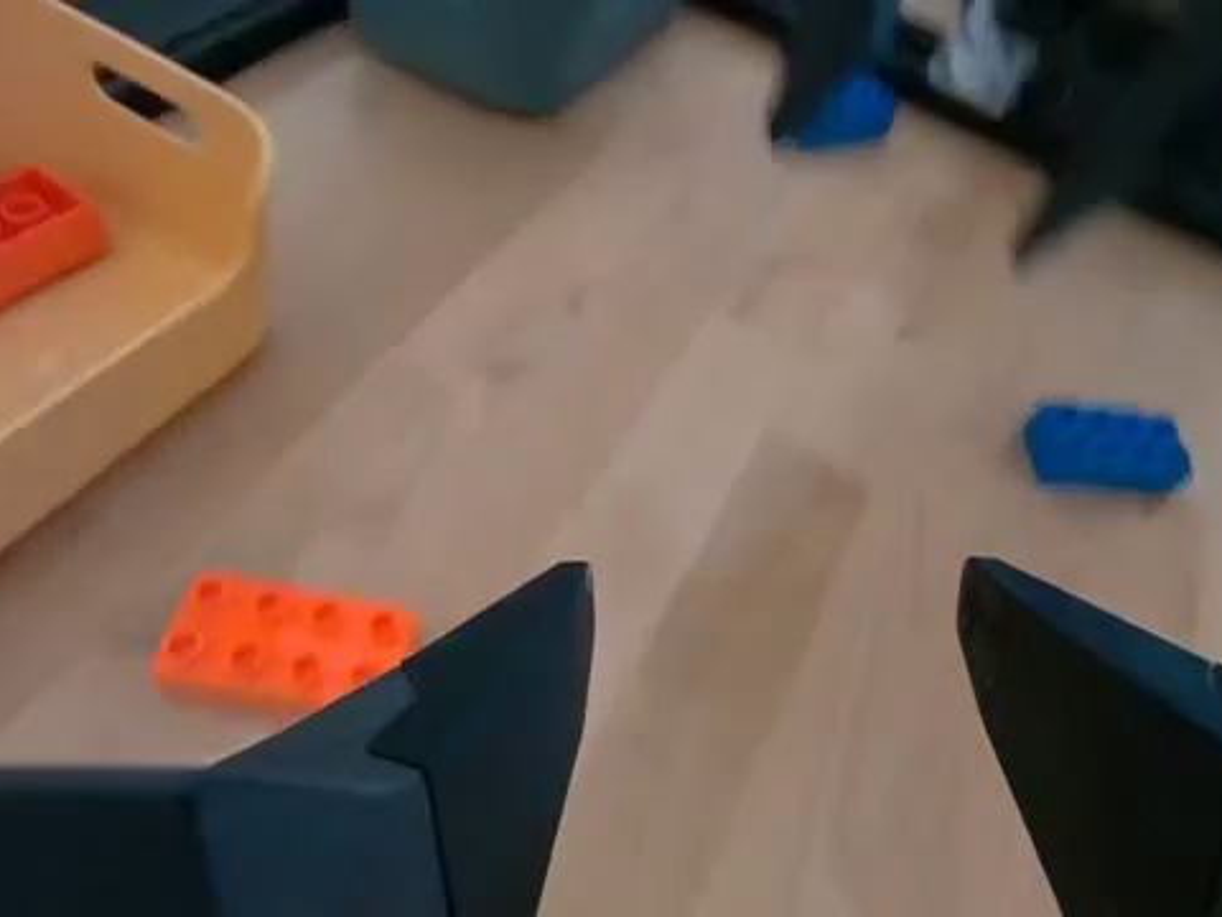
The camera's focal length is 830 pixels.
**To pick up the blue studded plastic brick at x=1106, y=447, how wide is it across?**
Best guess: 0.035 meters.

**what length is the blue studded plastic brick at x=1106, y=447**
Around 0.069 meters, longest side.

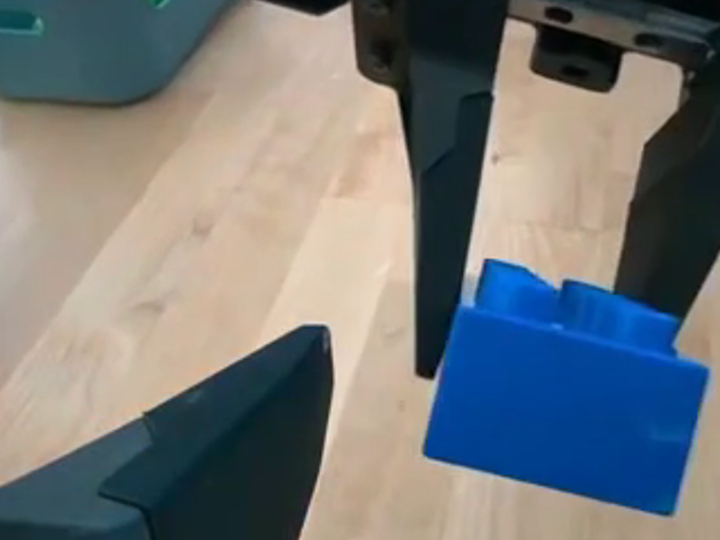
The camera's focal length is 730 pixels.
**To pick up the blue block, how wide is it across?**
Best guess: 0.034 meters.

